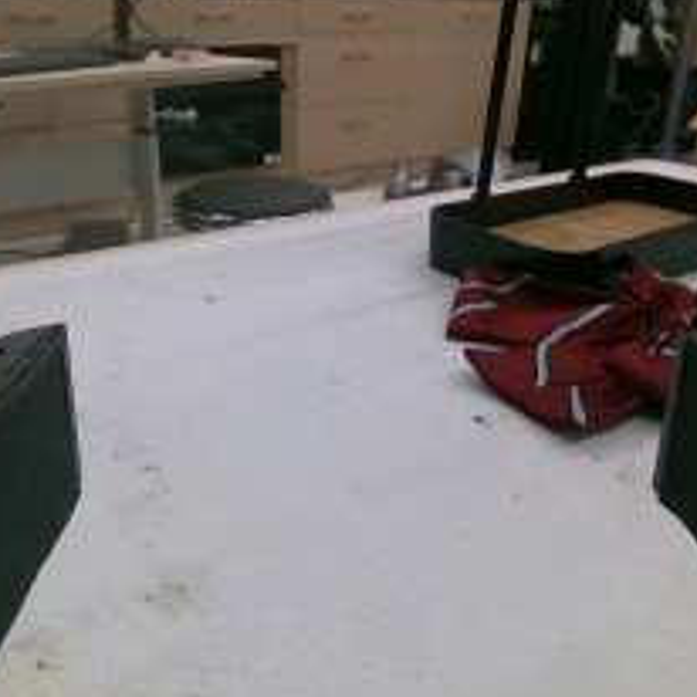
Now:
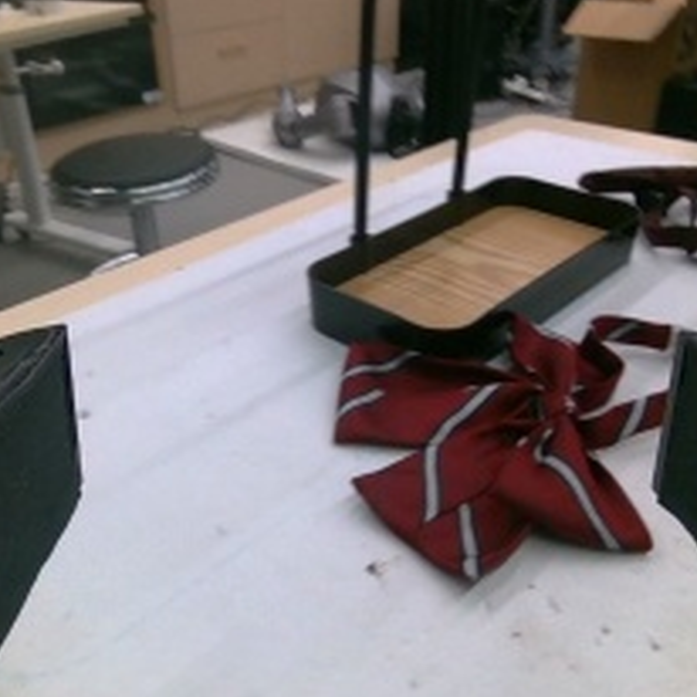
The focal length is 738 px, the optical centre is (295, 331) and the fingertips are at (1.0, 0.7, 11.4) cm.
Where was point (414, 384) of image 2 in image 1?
[527, 305]
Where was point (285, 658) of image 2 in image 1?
[392, 463]
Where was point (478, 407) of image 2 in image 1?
[591, 321]
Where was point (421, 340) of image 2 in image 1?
[538, 262]
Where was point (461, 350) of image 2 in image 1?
[577, 281]
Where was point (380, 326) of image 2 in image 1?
[496, 260]
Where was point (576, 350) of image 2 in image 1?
[695, 291]
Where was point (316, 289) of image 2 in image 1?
[436, 222]
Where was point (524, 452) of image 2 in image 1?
[639, 349]
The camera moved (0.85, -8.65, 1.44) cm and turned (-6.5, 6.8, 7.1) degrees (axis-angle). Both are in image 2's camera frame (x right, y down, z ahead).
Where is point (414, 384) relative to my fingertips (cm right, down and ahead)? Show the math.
Match in image 1: (527, 305)
Lens distortion: small
With the camera's turn undone = (527, 305) rotated by (6.5, -6.8, -7.1) degrees = (426, 200)
Shift in y = 200 − 384 = -184 px
Pixels from centre = 200 − 331 = -131 px
Depth = (focal length × move down − pixels from centre × move ahead) / shift = (738 × (-8.65) − (-131) × 1.44) / (-184) = (-6383.7 − (-188.64)) / (-184) = -6195.06 / (-184) = 33.7 cm
Right of the camera = (x − centre x) × depth / focal length = (414 − 295) × 33.7 / 738 = 5.4 cm
Down from the camera = (y − centre y) × depth / focal length = (384 − 331) × 33.7 / 738 = 2.4 cm
Offset = (right, down, depth) − fingertips = (5.4, 2.4, 33.7) − (1.0, 0.7, 11.4) = (4.4, 1.7, 22.3) cm
Between the fingers? no
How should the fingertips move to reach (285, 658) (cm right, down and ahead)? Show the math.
Match in image 1: (392, 463)
Lens distortion: small
With the camera's turn undone = (392, 463) rotated by (6.5, -6.8, -7.1) degrees = (313, 370)
Shift in y = 370 − 658 = -288 px
Pixels from centre = 370 − 331 = 39 px
Depth = (focal length × move down − pixels from centre × move ahead) / shift = (738 × (-8.65) − 39 × 1.44) / (-288) = (-6383.7 − 56.16) / (-288) = -6439.86 / (-288) = 22.4 cm
Right of the camera = (x − centre x) × depth / focal length = (285 − 295) × 22.4 / 738 = -0.3 cm
Down from the camera = (y − centre y) × depth / focal length = (658 − 331) × 22.4 / 738 = 9.9 cm
Offset = (right, down, depth) − fingertips = (-0.3, 9.9, 22.4) − (1.0, 0.7, 11.4) = (-1.3, 9.2, 11.0) cm
Between the fingers? no
